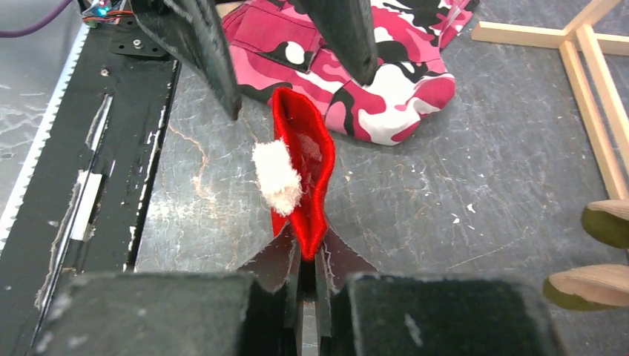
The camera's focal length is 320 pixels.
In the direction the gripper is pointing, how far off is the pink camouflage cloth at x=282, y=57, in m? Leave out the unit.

0.271

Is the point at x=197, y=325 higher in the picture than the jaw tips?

no

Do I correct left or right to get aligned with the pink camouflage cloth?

left

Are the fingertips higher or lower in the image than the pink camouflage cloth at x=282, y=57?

lower

